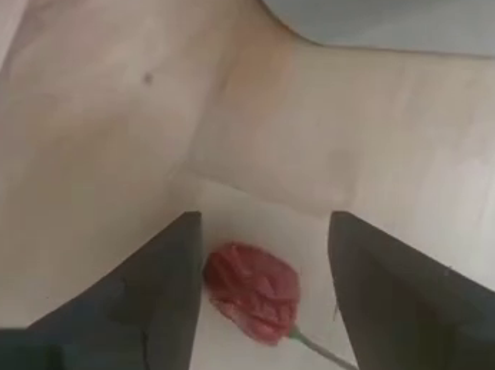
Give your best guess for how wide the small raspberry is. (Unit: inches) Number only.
0.7
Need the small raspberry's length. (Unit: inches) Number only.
1.1
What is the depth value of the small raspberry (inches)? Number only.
4.4
